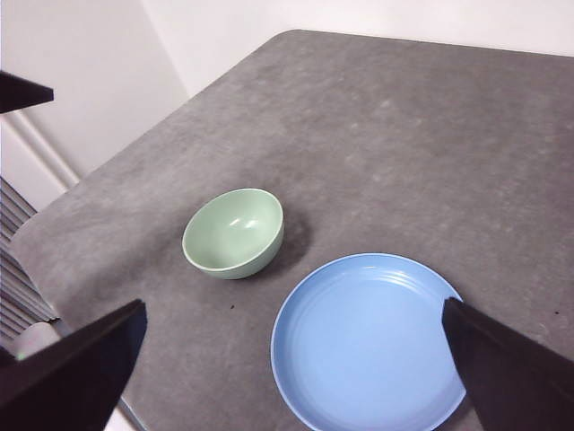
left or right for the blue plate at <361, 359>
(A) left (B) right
B
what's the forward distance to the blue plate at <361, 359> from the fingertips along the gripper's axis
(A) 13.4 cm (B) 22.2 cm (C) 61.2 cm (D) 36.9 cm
B
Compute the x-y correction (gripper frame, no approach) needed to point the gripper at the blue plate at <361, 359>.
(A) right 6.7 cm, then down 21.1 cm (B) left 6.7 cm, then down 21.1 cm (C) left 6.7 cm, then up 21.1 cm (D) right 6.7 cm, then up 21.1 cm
A
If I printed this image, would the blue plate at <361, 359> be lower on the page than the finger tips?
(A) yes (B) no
A
